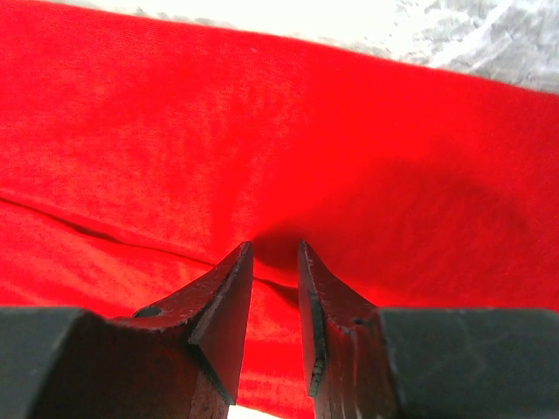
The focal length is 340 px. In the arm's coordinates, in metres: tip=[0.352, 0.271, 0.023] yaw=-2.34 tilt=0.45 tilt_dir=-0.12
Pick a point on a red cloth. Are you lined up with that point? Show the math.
Red cloth: pixel (162, 141)
Going straight down, the gripper lands at: (279, 240)
Error right in the image ≈ -0.052 m
Error up in the image ≈ 0.042 m
Image right, in the arm's axes = (cos(yaw), sin(yaw)) = (cos(-2.34), sin(-2.34)) = (-0.696, -0.718)
Image up, in the arm's axes = (-sin(yaw), cos(yaw)) = (0.718, -0.696)
Move = error right × image right + error up × image up = -0.052 × (-0.696, -0.718) + 0.042 × (0.718, -0.696) = (0.066, 0.008) m
Goal = tip + move = (0.352, 0.271) + (0.066, 0.008) = (0.418, 0.279) m
Length of the move = √(0.066² + 0.008²) = 0.066 m
Lined up (within 0.02 m)? 0.066 ≥ 0.02, so no
